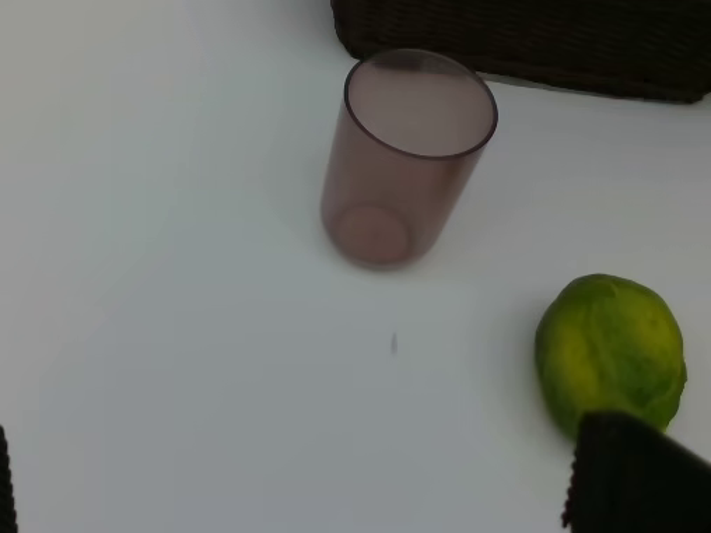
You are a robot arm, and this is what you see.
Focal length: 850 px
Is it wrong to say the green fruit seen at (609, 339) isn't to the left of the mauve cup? no
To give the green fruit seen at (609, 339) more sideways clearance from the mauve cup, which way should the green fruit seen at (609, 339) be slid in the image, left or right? right
